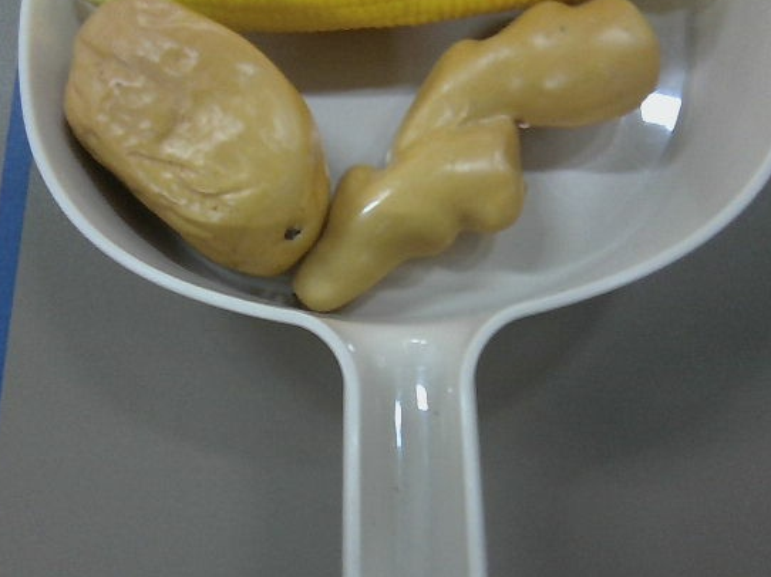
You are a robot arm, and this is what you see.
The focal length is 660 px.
range to the potato near column 175, row 103	16.7 centimeters
object width the potato near column 175, row 103	4.9 centimeters
the potato near column 175, row 103 actual length	8.1 centimeters
